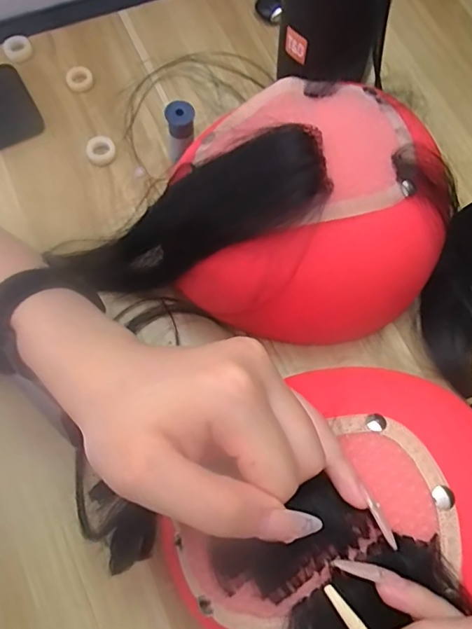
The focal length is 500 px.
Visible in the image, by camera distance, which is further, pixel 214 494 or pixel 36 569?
pixel 36 569

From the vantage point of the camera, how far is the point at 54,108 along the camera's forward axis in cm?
42.8

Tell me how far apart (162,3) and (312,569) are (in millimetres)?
498

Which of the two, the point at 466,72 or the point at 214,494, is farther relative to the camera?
the point at 466,72

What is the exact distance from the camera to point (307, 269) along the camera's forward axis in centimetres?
28.8

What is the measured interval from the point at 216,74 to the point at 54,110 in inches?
5.67

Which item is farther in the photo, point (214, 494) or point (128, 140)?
point (128, 140)

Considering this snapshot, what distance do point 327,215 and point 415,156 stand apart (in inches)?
2.41

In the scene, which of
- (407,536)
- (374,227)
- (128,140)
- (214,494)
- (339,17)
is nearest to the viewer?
(214,494)

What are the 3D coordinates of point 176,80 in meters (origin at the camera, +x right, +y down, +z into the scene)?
(-0.053, -0.208, 0.447)

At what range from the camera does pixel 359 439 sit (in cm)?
22.7

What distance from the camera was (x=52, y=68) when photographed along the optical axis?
437 mm

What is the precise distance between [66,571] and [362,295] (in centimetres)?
25.3

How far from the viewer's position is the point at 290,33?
34.2 centimetres

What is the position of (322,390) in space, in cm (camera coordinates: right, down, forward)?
(4.8, 4.2, 27.8)

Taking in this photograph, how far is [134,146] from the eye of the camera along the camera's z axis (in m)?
0.423

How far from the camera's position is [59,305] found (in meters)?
0.250

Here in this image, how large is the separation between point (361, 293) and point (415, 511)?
0.454ft

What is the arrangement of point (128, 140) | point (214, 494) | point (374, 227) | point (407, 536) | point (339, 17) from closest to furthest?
point (214, 494) < point (407, 536) < point (374, 227) < point (339, 17) < point (128, 140)

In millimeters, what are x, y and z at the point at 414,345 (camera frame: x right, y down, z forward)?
(129, 23, 363)

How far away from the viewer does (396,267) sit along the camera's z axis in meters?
0.305

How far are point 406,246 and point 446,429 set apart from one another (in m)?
0.106

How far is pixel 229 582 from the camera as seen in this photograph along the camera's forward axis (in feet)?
0.733
